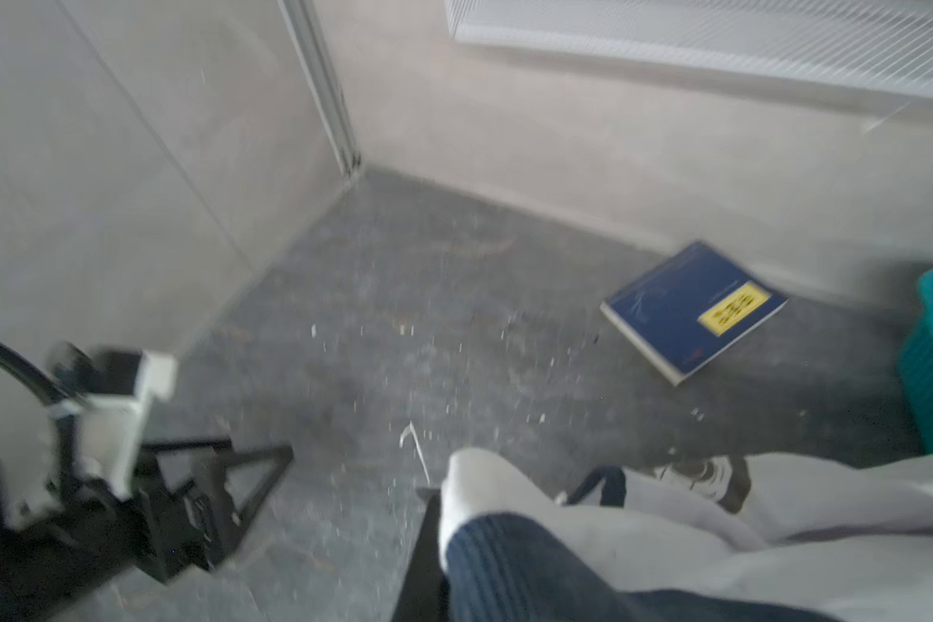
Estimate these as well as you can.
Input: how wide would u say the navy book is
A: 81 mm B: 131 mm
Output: B
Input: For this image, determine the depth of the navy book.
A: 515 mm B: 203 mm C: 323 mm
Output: A
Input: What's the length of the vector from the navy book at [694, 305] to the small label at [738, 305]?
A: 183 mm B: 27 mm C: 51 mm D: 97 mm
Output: C
